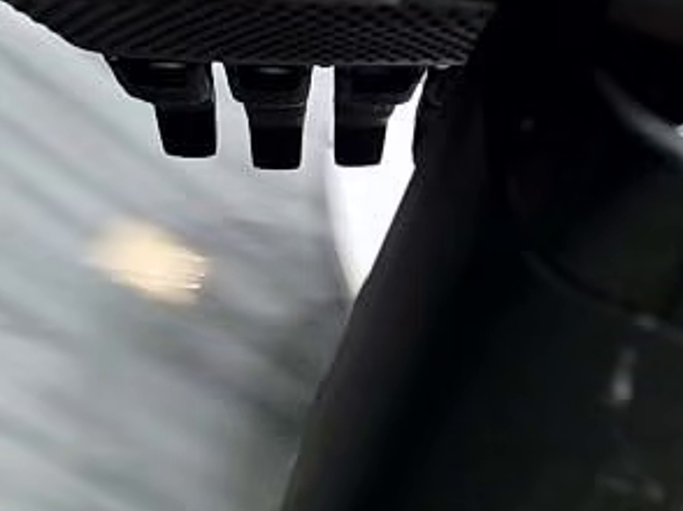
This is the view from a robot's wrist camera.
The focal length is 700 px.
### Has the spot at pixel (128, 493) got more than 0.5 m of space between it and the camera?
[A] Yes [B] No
[A]

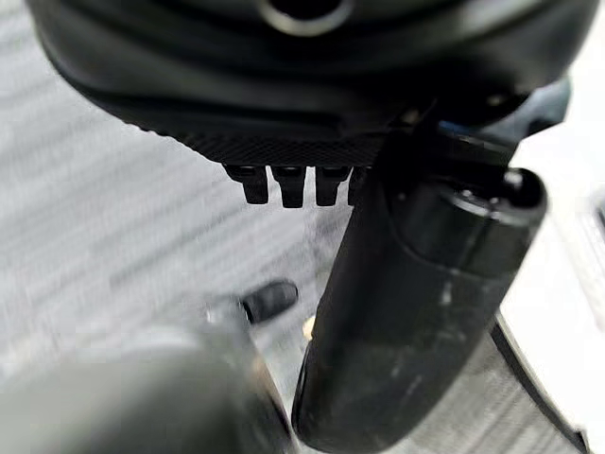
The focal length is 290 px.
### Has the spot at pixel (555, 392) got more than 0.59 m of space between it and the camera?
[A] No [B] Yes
[A]

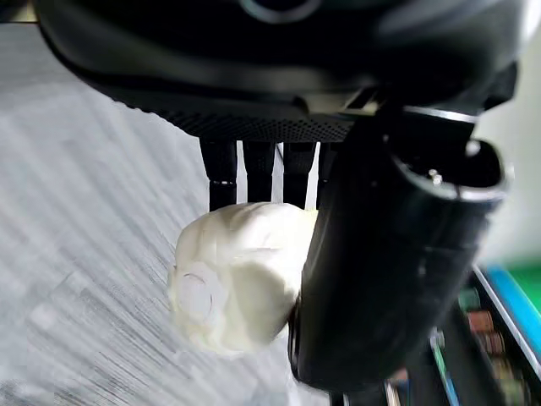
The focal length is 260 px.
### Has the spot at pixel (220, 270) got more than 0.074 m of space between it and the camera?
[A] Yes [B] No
[A]

